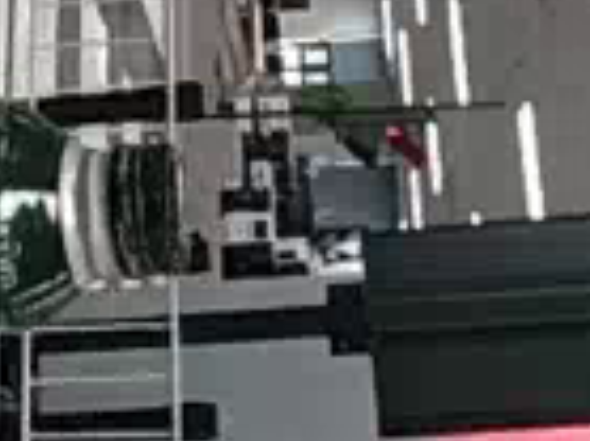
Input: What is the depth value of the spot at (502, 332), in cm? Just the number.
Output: 141
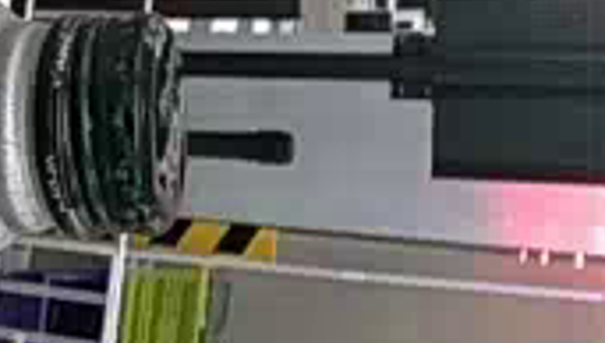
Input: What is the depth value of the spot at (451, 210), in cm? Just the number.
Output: 203
